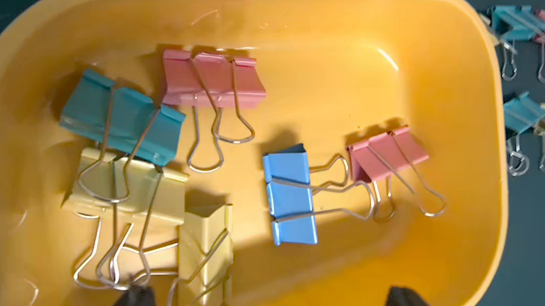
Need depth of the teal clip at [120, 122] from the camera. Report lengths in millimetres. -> 158 millimetres
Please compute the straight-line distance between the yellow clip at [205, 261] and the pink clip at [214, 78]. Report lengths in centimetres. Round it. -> 8 centimetres
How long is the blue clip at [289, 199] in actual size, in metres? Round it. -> 0.05 metres
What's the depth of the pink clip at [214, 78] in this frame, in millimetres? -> 177 millimetres
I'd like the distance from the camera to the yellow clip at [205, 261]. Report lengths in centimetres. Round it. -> 17 centimetres
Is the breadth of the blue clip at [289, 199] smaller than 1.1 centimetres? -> no
